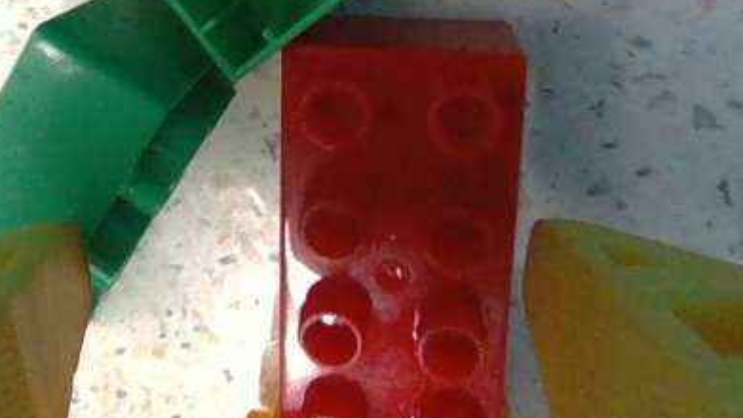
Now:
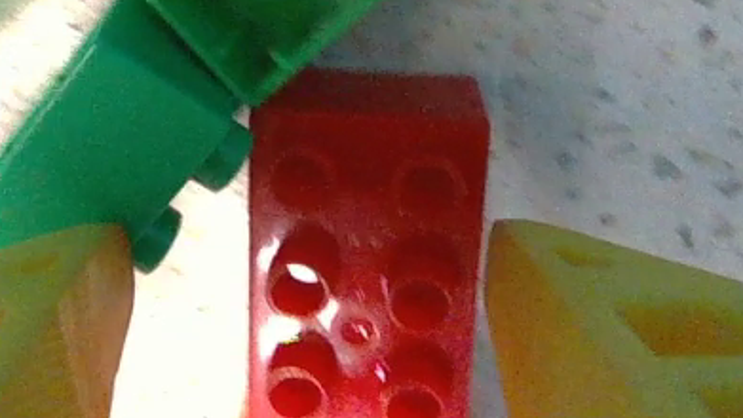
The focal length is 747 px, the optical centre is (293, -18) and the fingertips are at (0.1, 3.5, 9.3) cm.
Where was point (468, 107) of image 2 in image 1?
[505, 44]
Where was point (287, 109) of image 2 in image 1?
[318, 46]
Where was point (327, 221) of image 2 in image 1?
[361, 154]
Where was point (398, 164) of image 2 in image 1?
[435, 96]
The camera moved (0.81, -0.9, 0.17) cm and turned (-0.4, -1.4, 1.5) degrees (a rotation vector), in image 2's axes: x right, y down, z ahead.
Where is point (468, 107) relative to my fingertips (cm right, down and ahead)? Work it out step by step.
Same point in image 1: (505, 44)
Lens distortion: small
Without the rotation = (505, 44) rotated by (0.4, 1.4, -1.5) degrees = (526, 33)
Parallax in y = 33 − 107 = -74 px
Pixels from centre = 33 − (-18) = 51 px
Depth = (focal length × move down − pixels from centre × move ahead) / parallax = (747 × (-0.9) − 51 × 0.17) / (-74) = (-672.3 − 8.67) / (-74) = -680.97 / (-74) = 9.2 cm
Right of the camera = (x − centre x) × depth / focal length = (468 − 293) × 9.2 / 747 = 2.2 cm
Down from the camera = (y − centre y) × depth / focal length = (107 − (-18)) × 9.2 / 747 = 1.5 cm
From the fingertips = (right, down, depth) − fingertips = (2.2, 1.5, 9.2) − (0.1, 3.5, 9.3) = (2.1, -2.0, -0.1) cm
Between the fingers? maybe
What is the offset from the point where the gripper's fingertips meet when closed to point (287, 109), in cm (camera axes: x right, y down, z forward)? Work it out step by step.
Same point in image 1: (318, 46)
Lens distortion: small
Without the rotation = (318, 46) rotated by (0.4, 1.4, -1.5) degrees = (338, 40)
Parallax in y = 40 − 109 = -69 px
Pixels from centre = 40 − (-18) = 58 px
Depth = (focal length × move down − pixels from centre × move ahead) / parallax = (747 × (-0.9) − 58 × 0.17) / (-69) = (-672.3 − 9.86) / (-69) = -682.16 / (-69) = 9.9 cm
Right of the camera = (x − centre x) × depth / focal length = (287 − 293) × 9.9 / 747 = -0.1 cm
Down from the camera = (y − centre y) × depth / focal length = (109 − (-18)) × 9.9 / 747 = 1.7 cm
From the fingertips = (right, down, depth) − fingertips = (-0.1, 1.7, 9.9) − (0.1, 3.5, 9.3) = (-0.2, -1.8, 0.6) cm
Between the fingers? maybe
